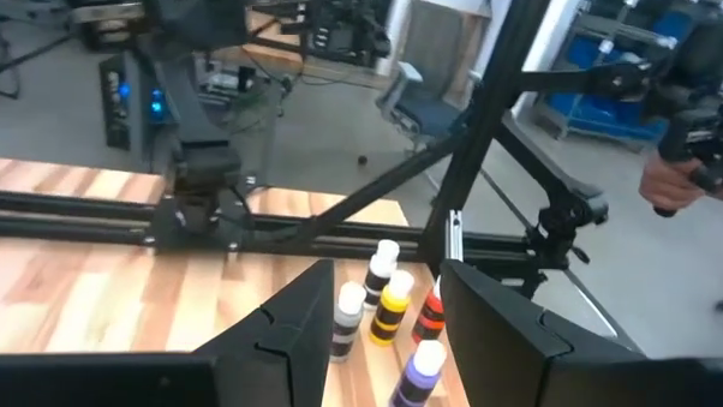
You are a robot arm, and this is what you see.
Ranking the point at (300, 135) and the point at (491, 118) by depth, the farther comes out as the point at (300, 135).
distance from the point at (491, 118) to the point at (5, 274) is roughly 61 centimeters
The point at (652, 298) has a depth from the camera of 215 centimeters.
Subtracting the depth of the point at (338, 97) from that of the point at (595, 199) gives -308 centimeters.
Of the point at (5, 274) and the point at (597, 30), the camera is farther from the point at (597, 30).
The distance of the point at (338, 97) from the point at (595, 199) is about 330 centimeters.
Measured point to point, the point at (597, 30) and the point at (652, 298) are 276 centimeters apart.
